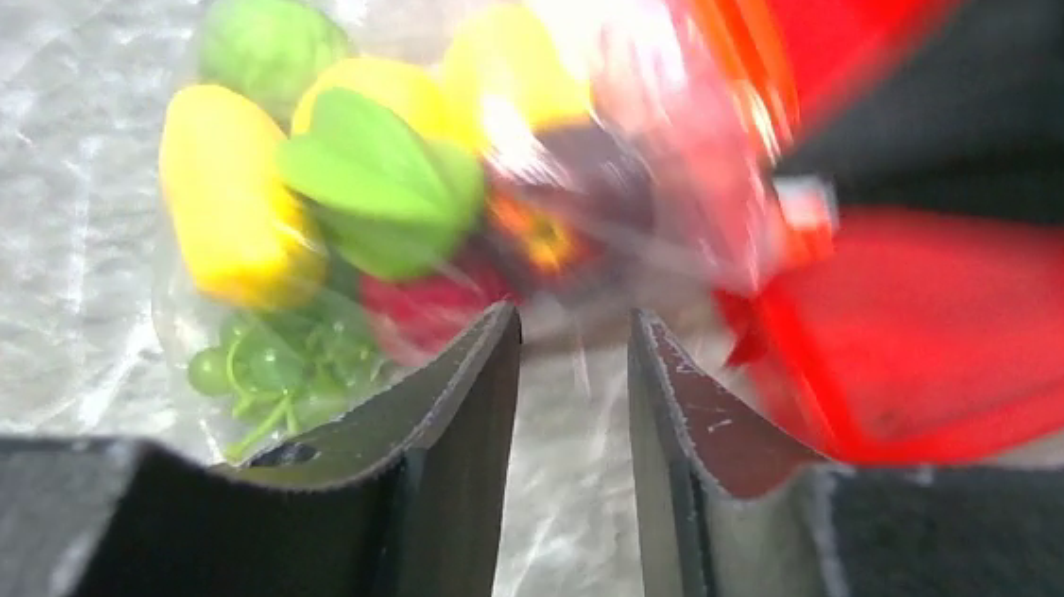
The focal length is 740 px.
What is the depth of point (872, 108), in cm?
18.9
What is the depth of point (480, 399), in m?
0.103
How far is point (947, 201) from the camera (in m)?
0.180
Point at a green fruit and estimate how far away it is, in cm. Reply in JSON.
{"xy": [208, 367], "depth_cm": 30.0}
